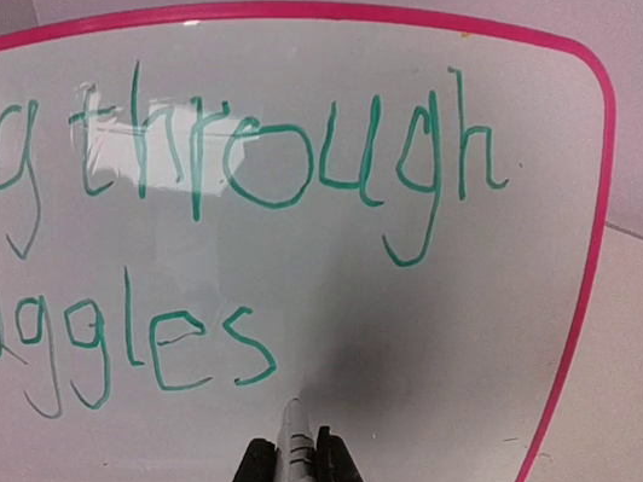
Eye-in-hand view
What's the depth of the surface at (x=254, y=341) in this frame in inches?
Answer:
6.0
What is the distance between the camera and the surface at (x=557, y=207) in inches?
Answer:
5.8
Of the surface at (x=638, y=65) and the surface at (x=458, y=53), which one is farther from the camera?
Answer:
surface at (x=638, y=65)
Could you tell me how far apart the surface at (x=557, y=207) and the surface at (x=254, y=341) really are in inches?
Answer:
5.1
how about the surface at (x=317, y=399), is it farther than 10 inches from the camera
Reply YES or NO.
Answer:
NO
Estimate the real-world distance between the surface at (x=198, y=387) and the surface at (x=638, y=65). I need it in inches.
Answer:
16.9
